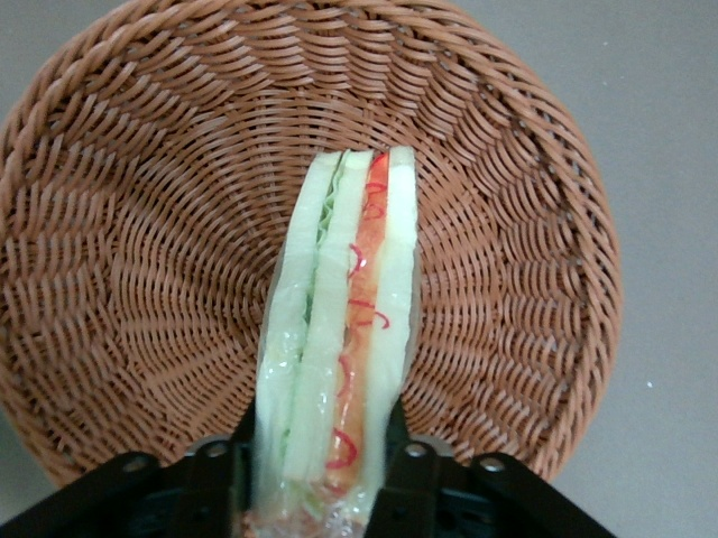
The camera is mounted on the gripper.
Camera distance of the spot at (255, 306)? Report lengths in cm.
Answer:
About 23.9 centimeters.
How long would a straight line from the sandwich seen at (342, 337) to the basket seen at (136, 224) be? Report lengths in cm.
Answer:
I get 15.1 centimeters.
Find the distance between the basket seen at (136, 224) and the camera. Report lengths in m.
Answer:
Its depth is about 0.232 meters.
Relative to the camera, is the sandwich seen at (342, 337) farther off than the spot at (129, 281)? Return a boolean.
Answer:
false
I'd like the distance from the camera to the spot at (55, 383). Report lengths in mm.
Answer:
Somewhere near 219 millimeters.
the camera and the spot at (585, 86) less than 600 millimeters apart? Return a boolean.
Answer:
true
